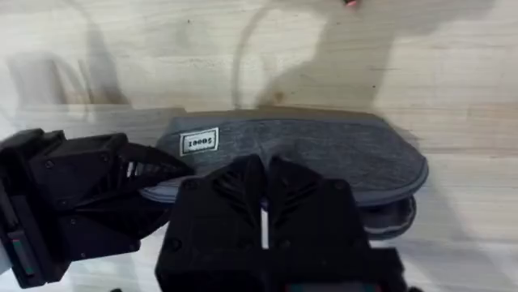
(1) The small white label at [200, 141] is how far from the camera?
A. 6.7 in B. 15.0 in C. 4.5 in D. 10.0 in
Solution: D
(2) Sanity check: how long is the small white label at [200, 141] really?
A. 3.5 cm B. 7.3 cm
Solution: A
